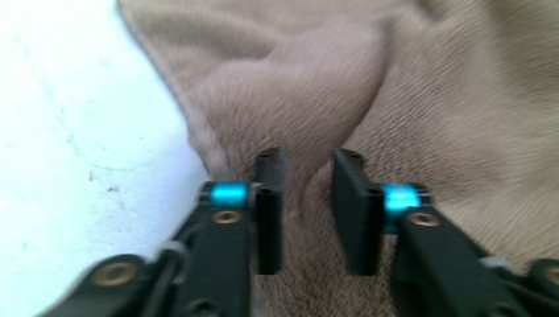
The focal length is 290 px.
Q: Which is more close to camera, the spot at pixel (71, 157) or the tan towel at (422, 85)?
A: The tan towel at (422, 85), by the look of it.
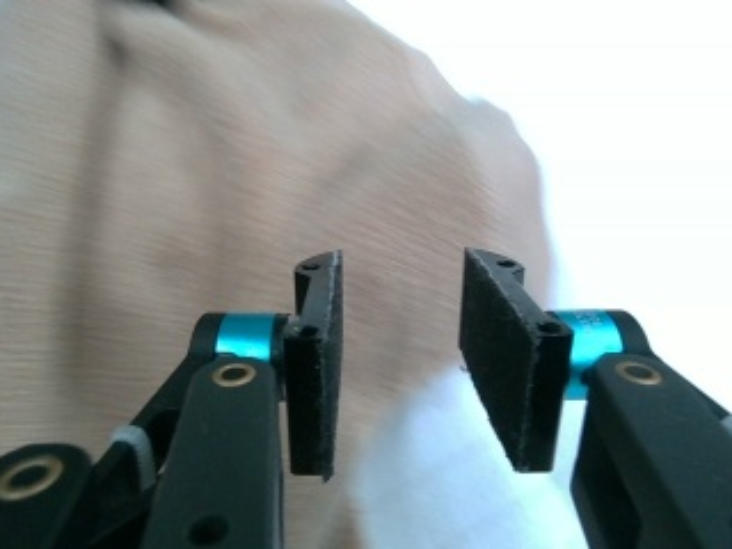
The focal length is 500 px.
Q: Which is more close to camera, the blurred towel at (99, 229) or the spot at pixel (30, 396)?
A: The spot at pixel (30, 396), by the look of it.
